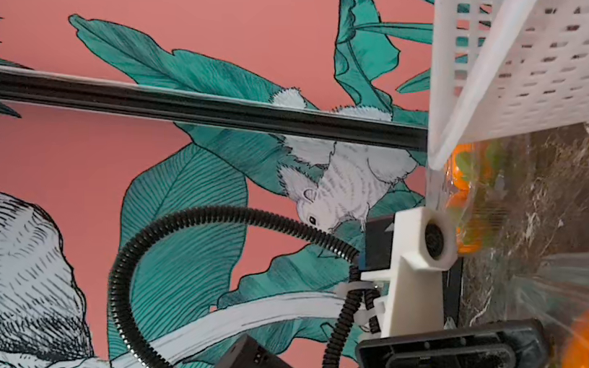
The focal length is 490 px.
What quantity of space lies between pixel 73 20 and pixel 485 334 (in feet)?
2.506

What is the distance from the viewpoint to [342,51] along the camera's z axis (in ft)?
2.388

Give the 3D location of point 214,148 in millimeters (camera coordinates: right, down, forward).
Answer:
(-120, -48, 927)

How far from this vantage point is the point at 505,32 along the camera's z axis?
0.148 metres

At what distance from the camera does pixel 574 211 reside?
30.2cm

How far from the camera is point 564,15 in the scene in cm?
16.0

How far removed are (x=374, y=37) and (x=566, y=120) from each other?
0.448m

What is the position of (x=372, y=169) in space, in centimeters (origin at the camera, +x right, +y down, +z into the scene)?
(14.0, -2.4, 88.8)

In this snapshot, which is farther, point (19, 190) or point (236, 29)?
point (19, 190)

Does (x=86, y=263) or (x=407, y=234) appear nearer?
(x=407, y=234)

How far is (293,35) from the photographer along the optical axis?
2.381 feet

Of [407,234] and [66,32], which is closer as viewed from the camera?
[407,234]

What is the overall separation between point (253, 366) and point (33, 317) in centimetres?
70.6

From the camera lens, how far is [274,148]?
917mm

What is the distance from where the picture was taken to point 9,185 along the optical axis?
3.080ft

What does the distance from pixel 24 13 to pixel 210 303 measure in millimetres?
427

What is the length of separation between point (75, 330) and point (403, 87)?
2.005 ft

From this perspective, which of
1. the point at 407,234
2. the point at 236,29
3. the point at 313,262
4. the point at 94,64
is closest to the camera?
the point at 407,234

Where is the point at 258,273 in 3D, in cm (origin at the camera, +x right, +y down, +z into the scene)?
(-5.3, 14.1, 84.7)

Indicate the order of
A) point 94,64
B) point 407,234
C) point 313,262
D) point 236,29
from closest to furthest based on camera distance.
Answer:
point 407,234 < point 236,29 < point 313,262 < point 94,64

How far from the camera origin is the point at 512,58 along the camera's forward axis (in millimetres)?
184

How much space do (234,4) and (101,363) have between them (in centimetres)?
53.1

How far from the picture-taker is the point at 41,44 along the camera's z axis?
888mm
